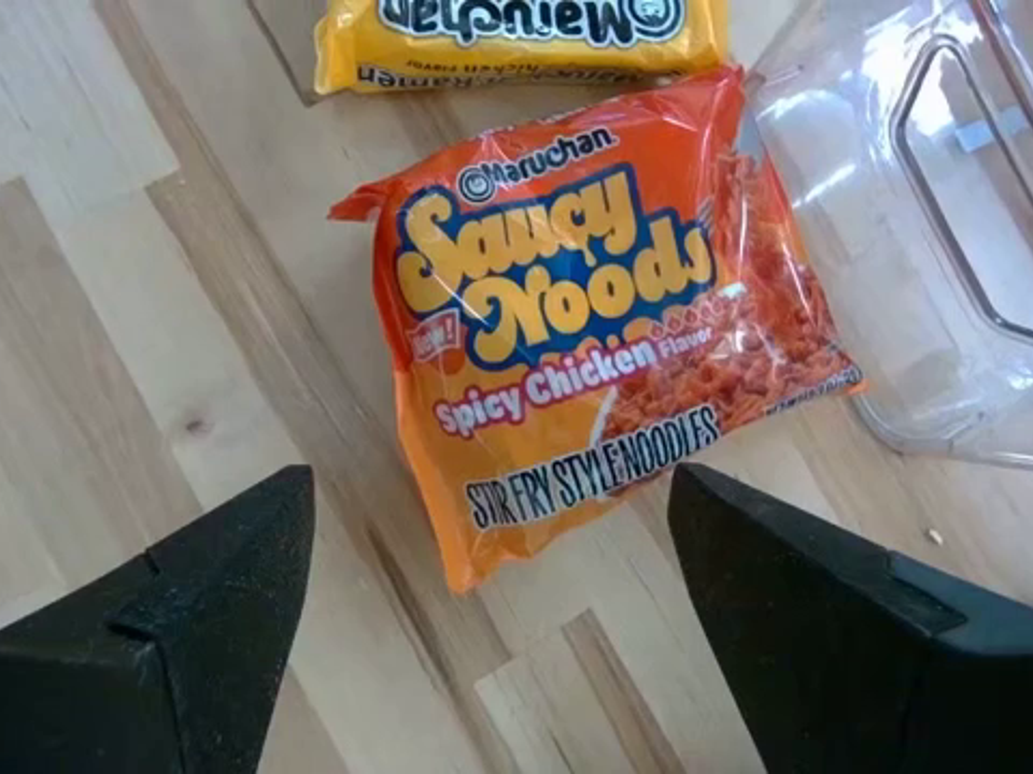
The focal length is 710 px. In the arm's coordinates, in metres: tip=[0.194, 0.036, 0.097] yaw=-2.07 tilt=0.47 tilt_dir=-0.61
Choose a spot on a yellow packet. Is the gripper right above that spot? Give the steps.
Yellow packet: pixel (397, 44)
Going straight down, the gripper lands at: (460, 483)
Error right in the image ≈ -0.019 m
Error up in the image ≈ 0.126 m
Image right, in the arm's axes = (cos(yaw), sin(yaw)) = (cos(-2.07), sin(-2.07)) = (-0.479, -0.878)
Image up, in the arm's axes = (-sin(yaw), cos(yaw)) = (0.878, -0.479)
Move = error right × image right + error up × image up = -0.019 × (-0.479, -0.878) + 0.126 × (0.878, -0.479) = (0.120, -0.044) m
Target = tip + move = (0.194, 0.036) + (0.120, -0.044) = (0.314, -0.008) m
Length of the move = √(0.120² + (-0.044)²) = 0.128 m
Lined up (within 0.02 m)? 0.128 ≥ 0.02, so no
